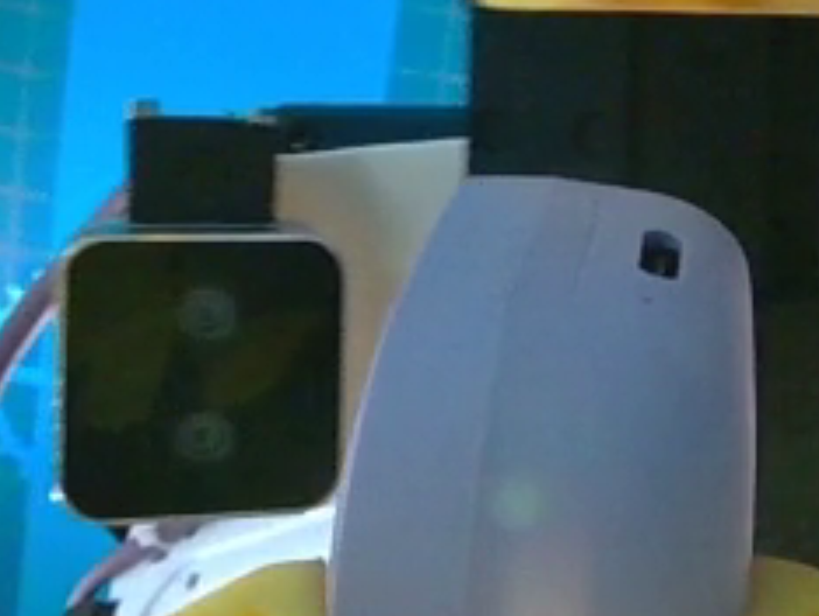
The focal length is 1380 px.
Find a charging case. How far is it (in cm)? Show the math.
Pixel: (551, 519)
Edges: (337, 494), (750, 548)
Apparent size = √((750 - 337)² + (548 - 494)²) = 417 px
True size ≈ 2.5 cm
Depth = focal length · true size / apparent size = 1380 · 2.5 / 417 = 8.3 cm
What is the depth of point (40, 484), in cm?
90.4
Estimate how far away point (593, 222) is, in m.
0.10
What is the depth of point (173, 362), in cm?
19.5
